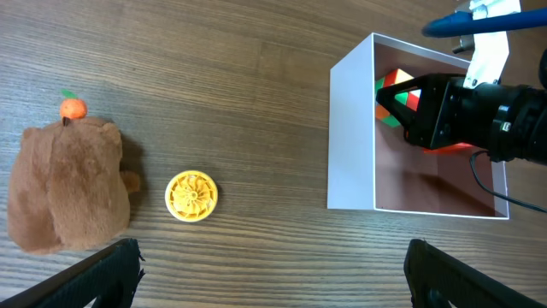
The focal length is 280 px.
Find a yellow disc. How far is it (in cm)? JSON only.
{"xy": [192, 196], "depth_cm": 27.4}
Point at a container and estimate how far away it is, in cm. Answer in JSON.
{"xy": [350, 138], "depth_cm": 31.8}
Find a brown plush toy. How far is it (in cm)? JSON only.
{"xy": [69, 188], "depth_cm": 19.7}
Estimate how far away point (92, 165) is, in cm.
21.1
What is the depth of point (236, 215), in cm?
31.2
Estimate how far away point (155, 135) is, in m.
0.298
